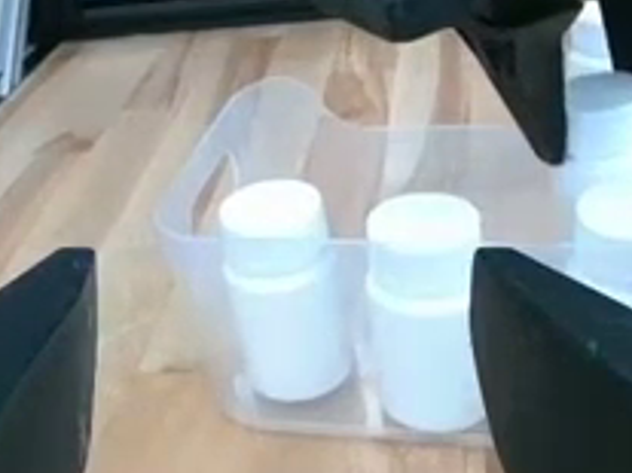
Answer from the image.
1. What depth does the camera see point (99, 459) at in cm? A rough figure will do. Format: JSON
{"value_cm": 35}
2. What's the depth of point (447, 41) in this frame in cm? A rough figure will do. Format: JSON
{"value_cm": 67}
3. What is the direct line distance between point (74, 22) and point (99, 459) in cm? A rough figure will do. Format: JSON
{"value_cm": 50}
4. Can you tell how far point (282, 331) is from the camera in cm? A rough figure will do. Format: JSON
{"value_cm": 34}
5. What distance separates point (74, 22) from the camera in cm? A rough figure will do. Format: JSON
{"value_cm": 77}
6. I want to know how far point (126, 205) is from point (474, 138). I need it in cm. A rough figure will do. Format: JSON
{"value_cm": 19}
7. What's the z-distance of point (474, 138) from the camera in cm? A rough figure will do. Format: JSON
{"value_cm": 53}
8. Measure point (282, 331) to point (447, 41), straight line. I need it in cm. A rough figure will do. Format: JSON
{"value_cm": 38}
